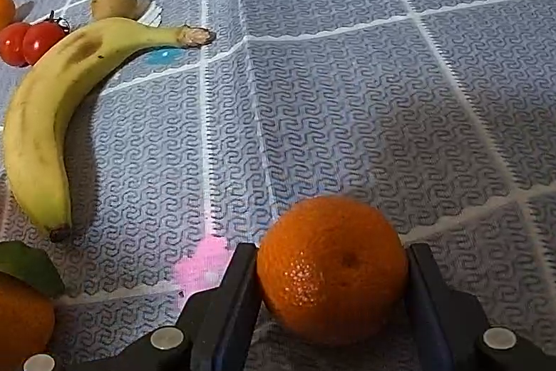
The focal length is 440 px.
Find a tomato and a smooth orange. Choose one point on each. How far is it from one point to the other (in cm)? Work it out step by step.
Tomato: at (10, 43), depth ≈ 21.4 cm
Smooth orange: at (331, 262), depth ≈ 10.1 cm
Offset across the image ≈ 21.7 cm
Depth offset = 21.4 - 10.1 = 11.3 cm
Straight-line distance = √(offset across the image² + depth offset²) = √(21.7² + 11.3²) = 24.5 cm
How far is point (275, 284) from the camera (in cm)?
10.3
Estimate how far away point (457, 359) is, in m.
0.074
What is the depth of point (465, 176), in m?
0.149
